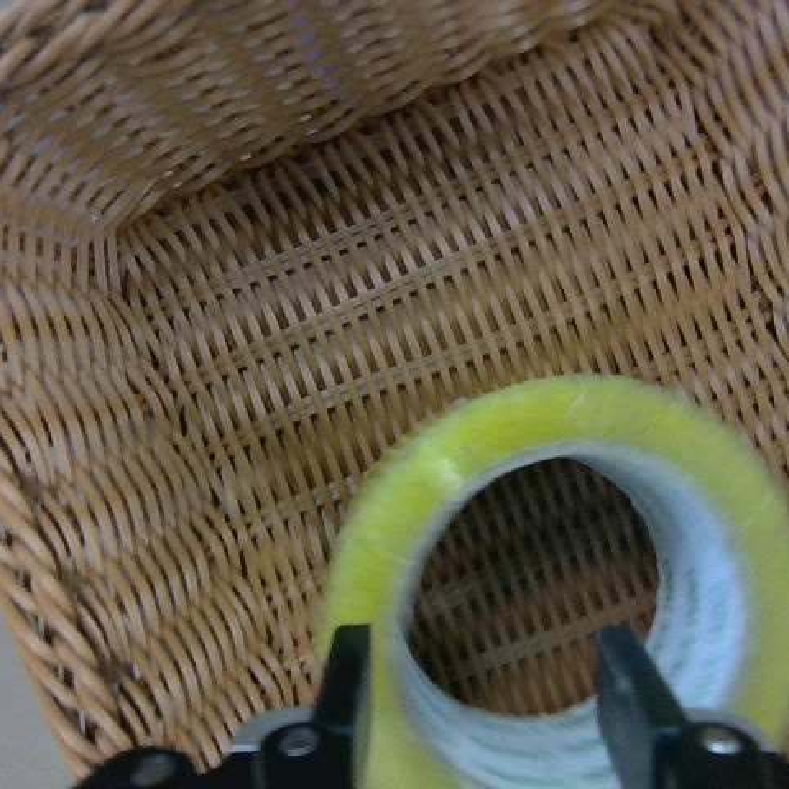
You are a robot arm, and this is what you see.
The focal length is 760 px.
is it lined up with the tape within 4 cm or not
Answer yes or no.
no

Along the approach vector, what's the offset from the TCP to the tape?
4.2 cm

